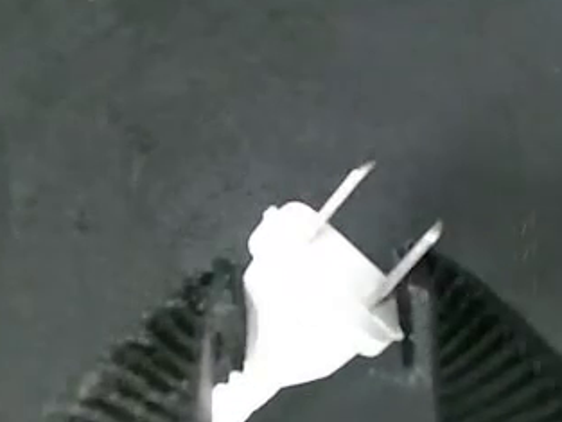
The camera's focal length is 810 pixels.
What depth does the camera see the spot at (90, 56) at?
156 mm
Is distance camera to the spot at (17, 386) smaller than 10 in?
yes
